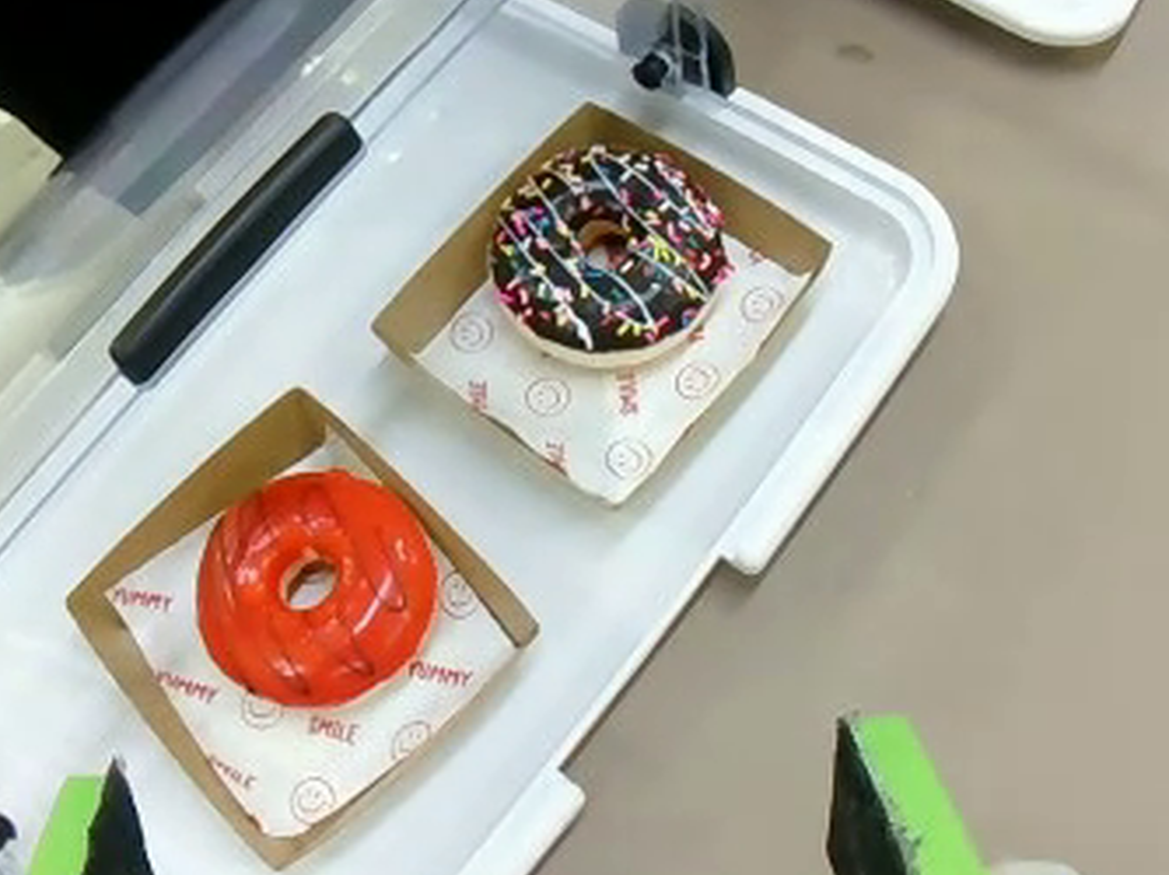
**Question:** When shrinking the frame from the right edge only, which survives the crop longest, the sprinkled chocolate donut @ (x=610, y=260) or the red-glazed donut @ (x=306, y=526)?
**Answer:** the red-glazed donut

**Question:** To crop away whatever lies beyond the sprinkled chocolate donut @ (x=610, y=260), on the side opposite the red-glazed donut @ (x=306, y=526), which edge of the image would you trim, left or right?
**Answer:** right

